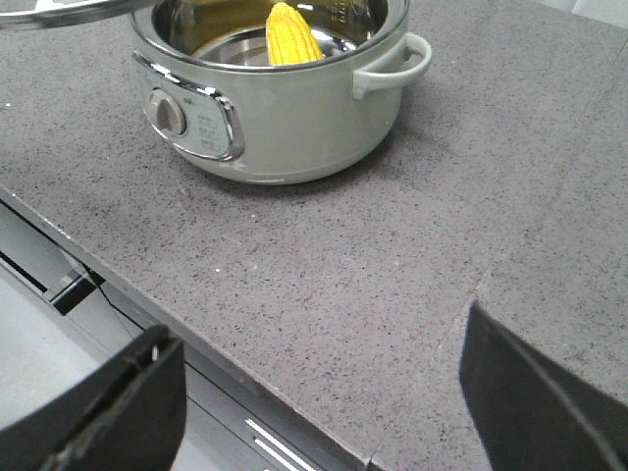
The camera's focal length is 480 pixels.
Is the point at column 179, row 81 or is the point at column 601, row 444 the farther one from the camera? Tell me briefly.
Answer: My answer is the point at column 179, row 81.
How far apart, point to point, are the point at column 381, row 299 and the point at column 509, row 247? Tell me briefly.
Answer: They're about 12.2 centimetres apart.
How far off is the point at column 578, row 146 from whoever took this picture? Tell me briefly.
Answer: It's roughly 48.6 centimetres from the lens.
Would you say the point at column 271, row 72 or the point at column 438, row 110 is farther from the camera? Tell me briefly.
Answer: The point at column 438, row 110 is farther.
